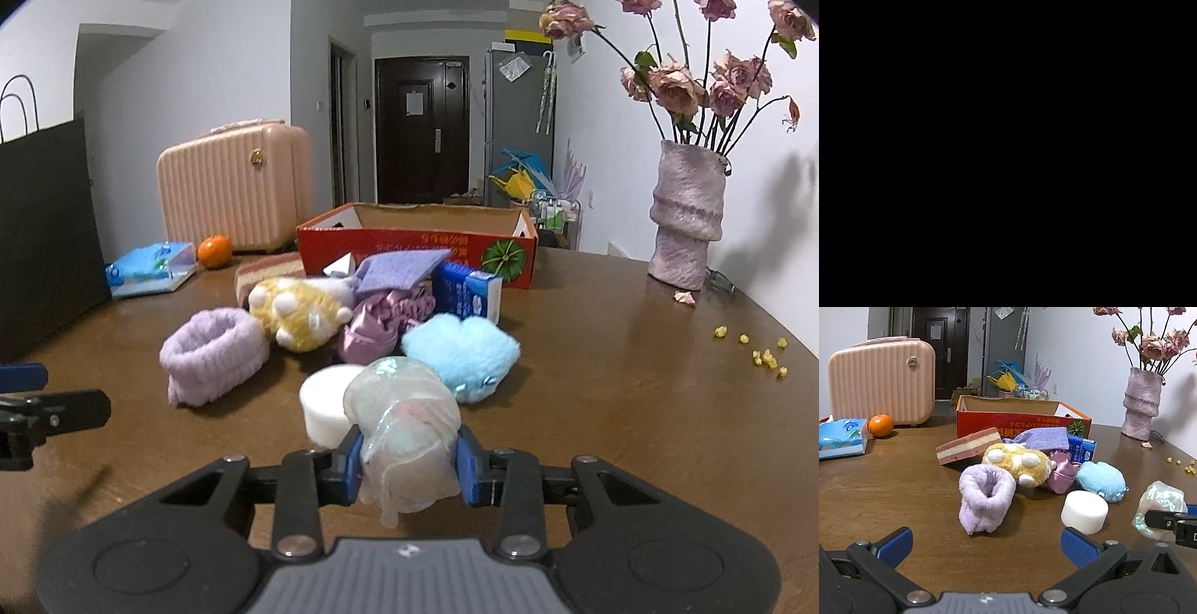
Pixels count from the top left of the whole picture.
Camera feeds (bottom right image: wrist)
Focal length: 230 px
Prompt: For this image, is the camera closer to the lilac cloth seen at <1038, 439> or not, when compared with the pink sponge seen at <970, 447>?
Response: Nope

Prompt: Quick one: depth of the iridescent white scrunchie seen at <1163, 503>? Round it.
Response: 20 cm

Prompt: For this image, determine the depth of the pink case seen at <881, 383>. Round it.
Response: 52 cm

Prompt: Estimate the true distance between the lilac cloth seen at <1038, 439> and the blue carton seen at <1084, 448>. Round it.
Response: 10 cm

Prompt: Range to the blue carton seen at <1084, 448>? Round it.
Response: 45 cm

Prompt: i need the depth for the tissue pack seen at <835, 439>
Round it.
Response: 38 cm

